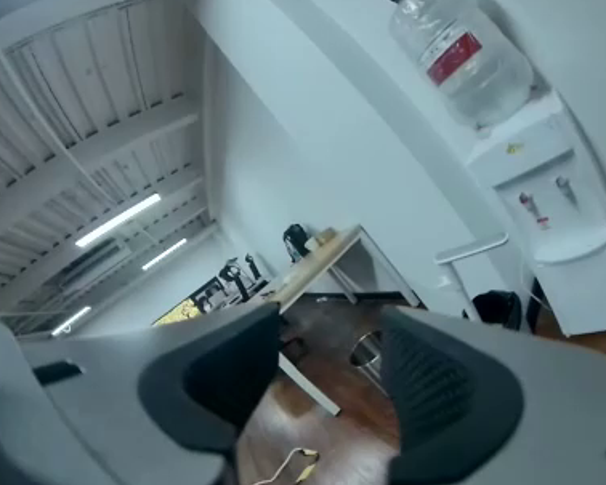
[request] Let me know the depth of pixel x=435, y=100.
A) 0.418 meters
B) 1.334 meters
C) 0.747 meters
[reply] C
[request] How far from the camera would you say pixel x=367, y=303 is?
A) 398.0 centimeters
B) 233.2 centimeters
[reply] B
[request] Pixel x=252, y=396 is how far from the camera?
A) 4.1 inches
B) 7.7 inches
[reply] A
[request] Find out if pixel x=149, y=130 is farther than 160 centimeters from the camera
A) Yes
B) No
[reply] A
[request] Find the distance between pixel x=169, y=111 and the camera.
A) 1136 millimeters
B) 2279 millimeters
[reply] B
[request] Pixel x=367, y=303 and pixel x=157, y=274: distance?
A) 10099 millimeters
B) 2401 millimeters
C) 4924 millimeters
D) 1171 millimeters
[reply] C
